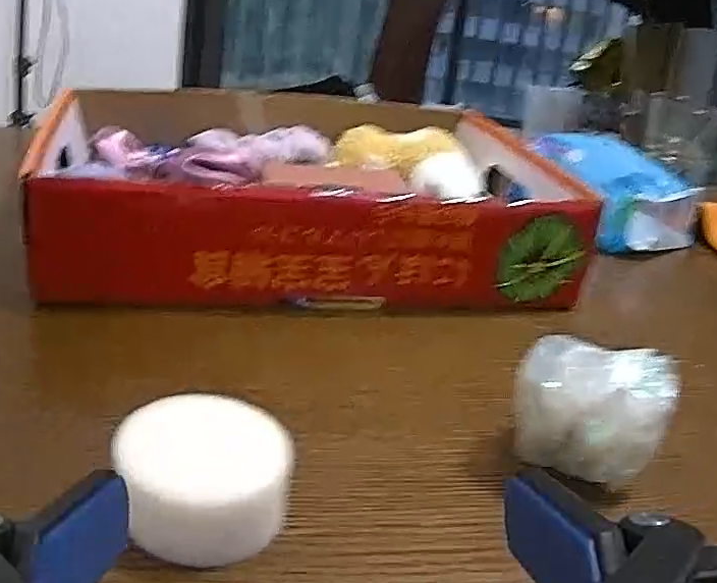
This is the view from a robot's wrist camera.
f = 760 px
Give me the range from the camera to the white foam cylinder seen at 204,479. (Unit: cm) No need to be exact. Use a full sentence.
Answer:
The distance between the lens and the white foam cylinder seen at 204,479 is 23cm.
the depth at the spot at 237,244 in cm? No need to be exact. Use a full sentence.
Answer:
Seen from the camera, the spot at 237,244 lies at a depth of 38cm.
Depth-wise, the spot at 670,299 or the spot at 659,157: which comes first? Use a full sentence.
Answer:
Of the spot at 670,299 and the spot at 659,157, the camera is closer to the spot at 670,299.
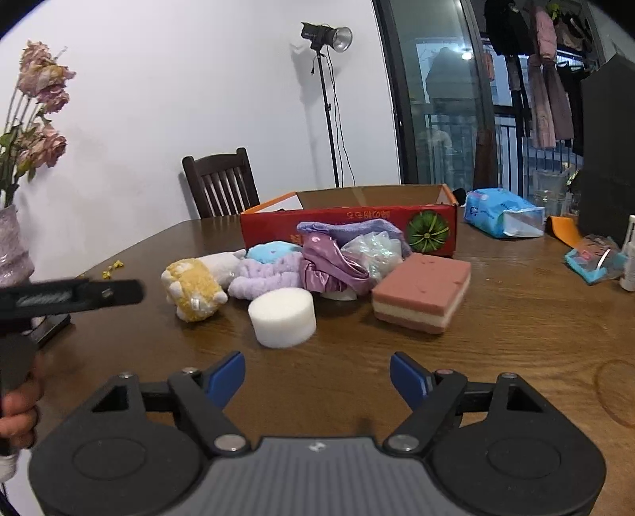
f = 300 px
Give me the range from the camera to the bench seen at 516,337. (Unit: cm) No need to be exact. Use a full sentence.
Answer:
The distance between the lens and the bench seen at 516,337 is 21cm.
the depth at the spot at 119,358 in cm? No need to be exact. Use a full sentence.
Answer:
Seen from the camera, the spot at 119,358 lies at a depth of 26cm.
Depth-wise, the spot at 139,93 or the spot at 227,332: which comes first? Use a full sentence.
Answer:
Of the spot at 139,93 and the spot at 227,332, the camera is closer to the spot at 227,332.
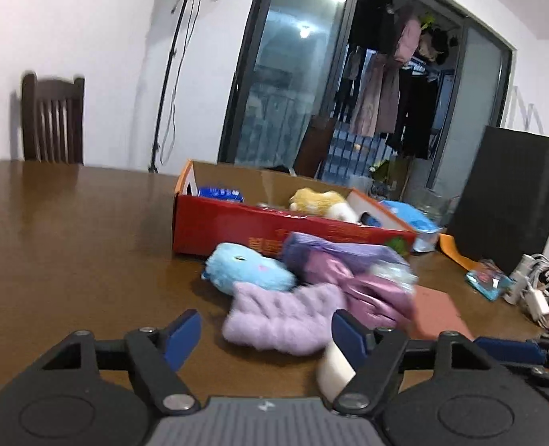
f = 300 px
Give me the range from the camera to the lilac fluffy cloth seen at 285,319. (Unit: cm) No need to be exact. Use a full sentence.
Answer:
The distance between the lens and the lilac fluffy cloth seen at 285,319 is 22cm.
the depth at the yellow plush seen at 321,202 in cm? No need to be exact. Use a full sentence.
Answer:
Seen from the camera, the yellow plush seen at 321,202 lies at a depth of 52cm.
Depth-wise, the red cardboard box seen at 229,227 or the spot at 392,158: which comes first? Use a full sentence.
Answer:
Of the red cardboard box seen at 229,227 and the spot at 392,158, the camera is closer to the red cardboard box seen at 229,227.
